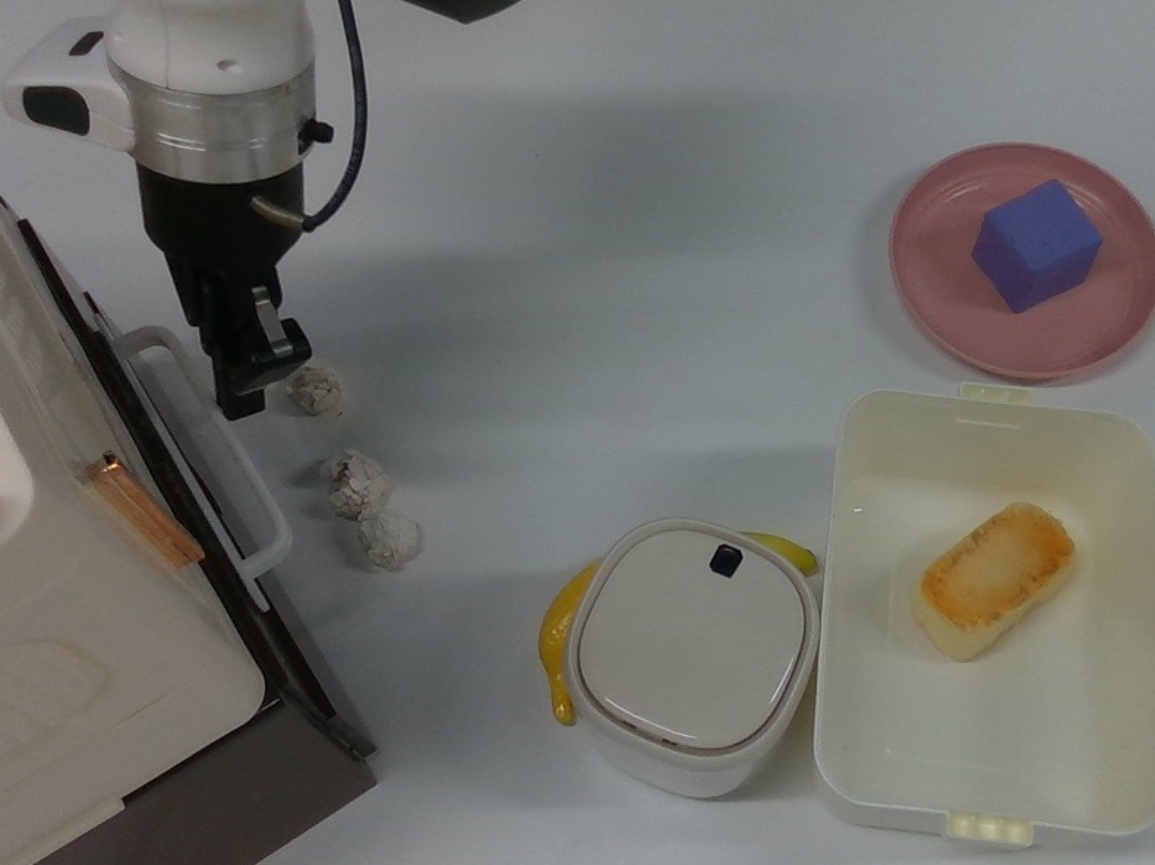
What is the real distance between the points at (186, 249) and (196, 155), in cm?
6.2
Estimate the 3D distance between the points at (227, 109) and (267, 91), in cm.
1.8
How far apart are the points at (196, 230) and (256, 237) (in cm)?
2.7
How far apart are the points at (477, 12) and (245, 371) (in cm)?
21.5
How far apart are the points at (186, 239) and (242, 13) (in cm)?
12.6
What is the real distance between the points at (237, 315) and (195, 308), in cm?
4.9
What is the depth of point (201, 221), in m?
0.602
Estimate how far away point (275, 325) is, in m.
0.647
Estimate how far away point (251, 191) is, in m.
0.614
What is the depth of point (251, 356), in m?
0.648
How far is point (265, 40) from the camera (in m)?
0.549
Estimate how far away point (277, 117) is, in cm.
57.4
